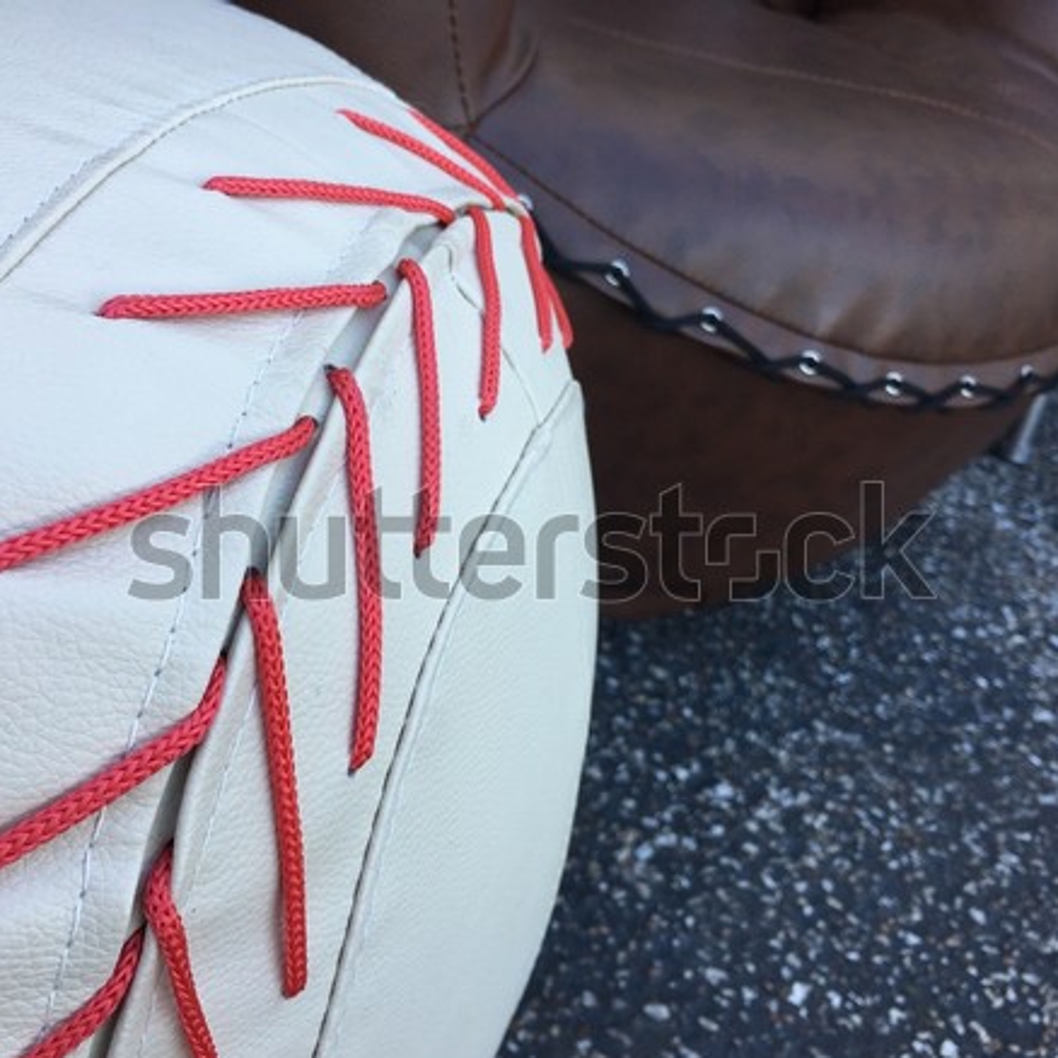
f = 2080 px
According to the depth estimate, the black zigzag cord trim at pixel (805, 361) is 4.8 feet from the camera.
